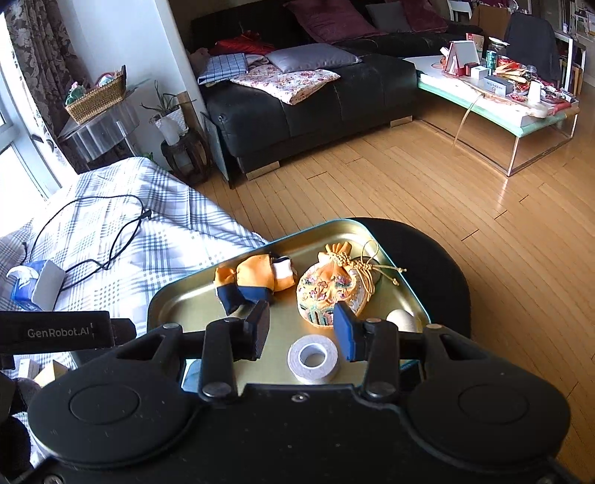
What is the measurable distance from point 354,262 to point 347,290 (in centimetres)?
3.5

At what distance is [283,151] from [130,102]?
70.8 centimetres

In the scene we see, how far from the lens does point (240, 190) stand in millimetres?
1191

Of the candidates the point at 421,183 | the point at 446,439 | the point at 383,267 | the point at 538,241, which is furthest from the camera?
the point at 421,183

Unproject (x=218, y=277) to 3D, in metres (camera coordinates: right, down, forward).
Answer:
(-0.095, 0.040, 0.317)

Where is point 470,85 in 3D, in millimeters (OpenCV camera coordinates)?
(744, -684, 904)

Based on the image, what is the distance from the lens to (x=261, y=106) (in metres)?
0.986

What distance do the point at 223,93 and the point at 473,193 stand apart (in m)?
1.128

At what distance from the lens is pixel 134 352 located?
7.0 centimetres

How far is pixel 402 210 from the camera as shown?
3.033 feet

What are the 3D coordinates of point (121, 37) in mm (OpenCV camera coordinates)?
(-806, -928, 795)

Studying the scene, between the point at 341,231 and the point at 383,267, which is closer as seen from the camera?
the point at 383,267

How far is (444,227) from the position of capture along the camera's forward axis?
838 mm

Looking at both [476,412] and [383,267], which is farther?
[383,267]

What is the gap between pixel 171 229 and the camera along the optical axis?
0.472 meters

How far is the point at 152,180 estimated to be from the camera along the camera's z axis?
2.088 ft

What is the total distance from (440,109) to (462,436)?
5.902 feet

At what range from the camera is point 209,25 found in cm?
164.9

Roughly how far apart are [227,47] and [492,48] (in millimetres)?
1651

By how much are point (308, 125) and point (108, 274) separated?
3.180 ft

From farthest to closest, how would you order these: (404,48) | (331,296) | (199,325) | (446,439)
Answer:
(404,48) > (199,325) > (331,296) > (446,439)

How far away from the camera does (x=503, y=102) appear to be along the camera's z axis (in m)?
0.790

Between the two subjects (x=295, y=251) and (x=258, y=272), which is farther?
(x=295, y=251)
